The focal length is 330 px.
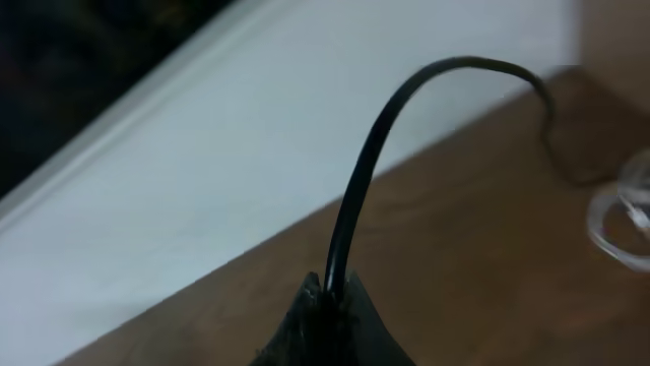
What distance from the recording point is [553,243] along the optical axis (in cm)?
43.6

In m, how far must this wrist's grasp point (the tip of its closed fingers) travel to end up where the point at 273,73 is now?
0.410

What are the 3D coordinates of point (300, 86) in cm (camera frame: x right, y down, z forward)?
(-3.1, -13.7, 47.8)

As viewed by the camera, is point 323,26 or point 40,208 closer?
point 323,26

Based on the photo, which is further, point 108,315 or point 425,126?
point 108,315

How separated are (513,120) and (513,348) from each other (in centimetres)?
35.8

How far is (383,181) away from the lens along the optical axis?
631mm

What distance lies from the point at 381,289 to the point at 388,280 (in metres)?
0.018

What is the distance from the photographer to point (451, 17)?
459 millimetres

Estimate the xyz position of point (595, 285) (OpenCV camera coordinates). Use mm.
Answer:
(329, 124, 392)

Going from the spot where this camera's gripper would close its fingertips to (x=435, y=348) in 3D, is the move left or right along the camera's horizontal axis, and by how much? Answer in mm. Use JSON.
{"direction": "right", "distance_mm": 154}

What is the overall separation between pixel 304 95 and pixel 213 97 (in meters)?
0.129

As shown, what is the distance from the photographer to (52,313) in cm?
72.6

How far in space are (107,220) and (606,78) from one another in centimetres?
84.0

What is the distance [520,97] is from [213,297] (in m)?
0.714

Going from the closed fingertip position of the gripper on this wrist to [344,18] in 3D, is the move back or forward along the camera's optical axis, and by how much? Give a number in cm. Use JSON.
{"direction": "forward", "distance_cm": 33.1}

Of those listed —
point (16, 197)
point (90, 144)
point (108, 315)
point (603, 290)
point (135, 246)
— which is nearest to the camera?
point (603, 290)

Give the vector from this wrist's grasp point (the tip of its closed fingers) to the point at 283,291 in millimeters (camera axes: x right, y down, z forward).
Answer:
(-71, 172, 525)

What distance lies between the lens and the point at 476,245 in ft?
1.591

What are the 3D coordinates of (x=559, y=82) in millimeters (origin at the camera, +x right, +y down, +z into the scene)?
(399, -166, 548)

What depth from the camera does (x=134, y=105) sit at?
447 millimetres

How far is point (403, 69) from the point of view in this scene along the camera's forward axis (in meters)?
0.500

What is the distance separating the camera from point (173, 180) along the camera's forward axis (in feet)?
1.783

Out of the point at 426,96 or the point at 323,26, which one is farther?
the point at 426,96

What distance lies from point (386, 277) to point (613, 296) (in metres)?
0.281

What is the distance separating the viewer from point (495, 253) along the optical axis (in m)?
0.467

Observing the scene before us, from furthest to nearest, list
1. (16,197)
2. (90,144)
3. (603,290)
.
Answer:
1. (16,197)
2. (90,144)
3. (603,290)
